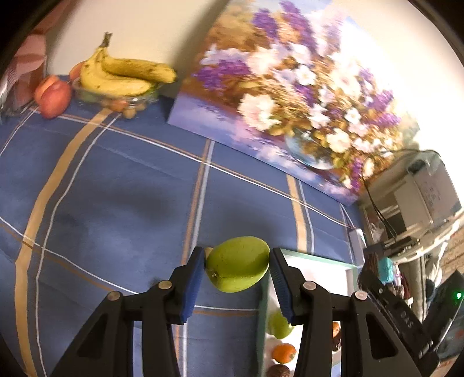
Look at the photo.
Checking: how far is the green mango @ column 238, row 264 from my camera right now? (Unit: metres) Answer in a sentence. In this image, the depth of the green mango @ column 238, row 264 is roughly 0.11 m.
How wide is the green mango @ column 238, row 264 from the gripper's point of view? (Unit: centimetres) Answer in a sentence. The span of the green mango @ column 238, row 264 from edge to edge is 5 cm.
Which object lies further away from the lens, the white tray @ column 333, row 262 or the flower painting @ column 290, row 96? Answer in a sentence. Of the pair the white tray @ column 333, row 262 and the flower painting @ column 290, row 96, the one farther out is the white tray.
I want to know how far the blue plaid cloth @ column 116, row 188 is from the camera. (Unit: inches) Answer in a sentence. The camera sees the blue plaid cloth @ column 116, row 188 at a depth of 8 in.
